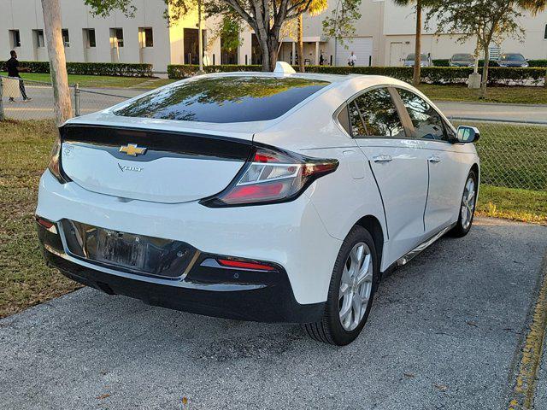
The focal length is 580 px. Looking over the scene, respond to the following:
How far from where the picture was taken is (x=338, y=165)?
10.7 feet

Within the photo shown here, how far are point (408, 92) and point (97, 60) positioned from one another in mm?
45853

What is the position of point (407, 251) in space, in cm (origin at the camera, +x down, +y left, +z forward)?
(35, -102, 438)

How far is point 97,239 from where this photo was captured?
10.5 feet

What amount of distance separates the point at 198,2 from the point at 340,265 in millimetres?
15173

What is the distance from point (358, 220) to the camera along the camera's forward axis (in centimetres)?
347

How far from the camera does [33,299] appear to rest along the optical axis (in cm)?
415

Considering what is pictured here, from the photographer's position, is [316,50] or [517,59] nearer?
[517,59]

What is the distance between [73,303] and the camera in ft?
13.5

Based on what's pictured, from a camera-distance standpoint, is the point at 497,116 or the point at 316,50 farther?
the point at 316,50

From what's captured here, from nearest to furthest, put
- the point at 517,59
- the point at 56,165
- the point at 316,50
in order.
the point at 56,165 < the point at 517,59 < the point at 316,50

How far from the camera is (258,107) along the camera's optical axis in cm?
356

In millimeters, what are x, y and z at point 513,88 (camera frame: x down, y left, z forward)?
(-5967, -12263, 29422)

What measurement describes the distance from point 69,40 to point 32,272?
156 ft

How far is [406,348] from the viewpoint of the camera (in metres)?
3.57

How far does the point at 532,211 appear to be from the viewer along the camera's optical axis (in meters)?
7.19

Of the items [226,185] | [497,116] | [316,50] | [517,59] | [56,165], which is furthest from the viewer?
[316,50]

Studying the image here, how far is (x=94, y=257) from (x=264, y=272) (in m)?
1.01

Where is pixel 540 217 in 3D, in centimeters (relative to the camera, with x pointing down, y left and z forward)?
(15, -321, 691)

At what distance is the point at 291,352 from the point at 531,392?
1.35 metres

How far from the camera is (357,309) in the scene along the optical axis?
3623 millimetres

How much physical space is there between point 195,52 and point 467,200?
43568 mm

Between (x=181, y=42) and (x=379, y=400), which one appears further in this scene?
(x=181, y=42)
